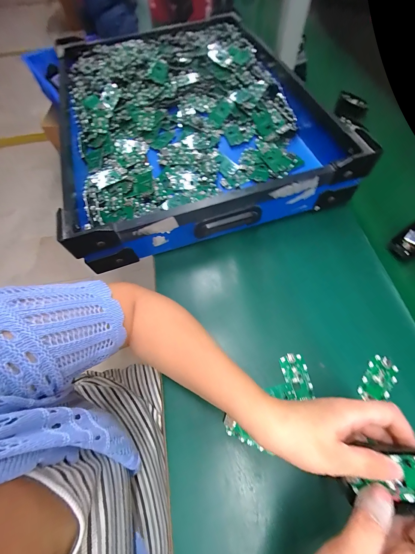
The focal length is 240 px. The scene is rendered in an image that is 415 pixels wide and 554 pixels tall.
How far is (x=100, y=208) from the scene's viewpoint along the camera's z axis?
411 millimetres

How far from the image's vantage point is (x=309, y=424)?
19.4cm

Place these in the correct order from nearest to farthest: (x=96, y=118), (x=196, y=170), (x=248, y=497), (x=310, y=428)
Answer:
1. (x=310, y=428)
2. (x=248, y=497)
3. (x=196, y=170)
4. (x=96, y=118)

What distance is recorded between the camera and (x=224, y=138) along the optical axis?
20.44 inches

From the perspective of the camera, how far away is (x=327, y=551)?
0.588 feet

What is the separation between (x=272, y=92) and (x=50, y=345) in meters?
0.617

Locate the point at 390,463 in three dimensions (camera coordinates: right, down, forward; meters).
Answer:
(0.143, 0.146, 0.191)

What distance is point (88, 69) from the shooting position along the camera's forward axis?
0.574 meters

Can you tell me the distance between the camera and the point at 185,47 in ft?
1.943

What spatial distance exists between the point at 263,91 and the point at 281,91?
38 mm

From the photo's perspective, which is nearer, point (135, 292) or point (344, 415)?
point (344, 415)

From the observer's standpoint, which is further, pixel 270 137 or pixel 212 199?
pixel 270 137

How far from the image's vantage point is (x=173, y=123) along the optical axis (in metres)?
0.540

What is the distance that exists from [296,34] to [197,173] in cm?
36.8

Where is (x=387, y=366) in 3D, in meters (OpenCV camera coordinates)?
(0.227, 0.113, 0.309)

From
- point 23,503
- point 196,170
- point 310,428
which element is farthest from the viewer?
point 196,170

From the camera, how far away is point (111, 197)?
0.429 meters

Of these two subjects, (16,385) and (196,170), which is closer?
(16,385)

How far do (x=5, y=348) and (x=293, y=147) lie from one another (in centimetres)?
54.2

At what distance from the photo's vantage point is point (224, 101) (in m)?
0.532

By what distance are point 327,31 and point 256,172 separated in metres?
1.050

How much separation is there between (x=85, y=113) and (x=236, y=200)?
17.03 inches

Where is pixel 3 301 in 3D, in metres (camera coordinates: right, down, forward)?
(-0.144, 0.018, 0.174)
